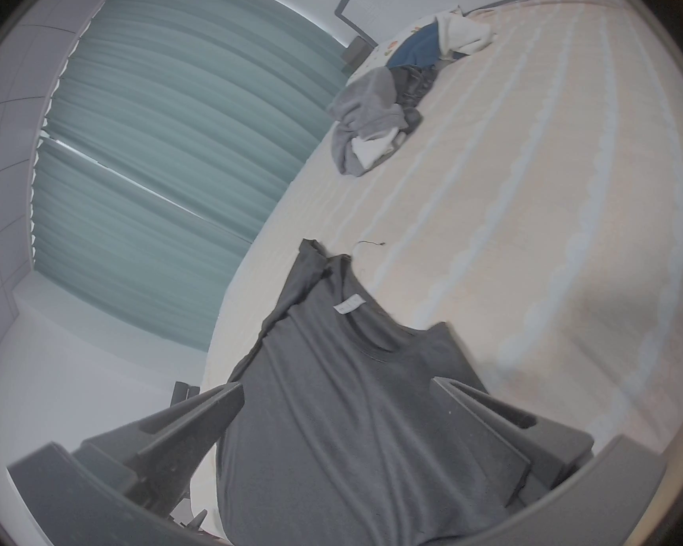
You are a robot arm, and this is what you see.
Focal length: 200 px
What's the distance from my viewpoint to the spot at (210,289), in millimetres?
1754 millimetres from the camera.
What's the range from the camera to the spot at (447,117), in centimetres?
The camera is 26 centimetres from the spot at (447,117).
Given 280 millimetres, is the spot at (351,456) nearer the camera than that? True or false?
True
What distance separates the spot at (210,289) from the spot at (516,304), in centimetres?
Straight line: 215 centimetres.
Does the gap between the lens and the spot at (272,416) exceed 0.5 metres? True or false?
False
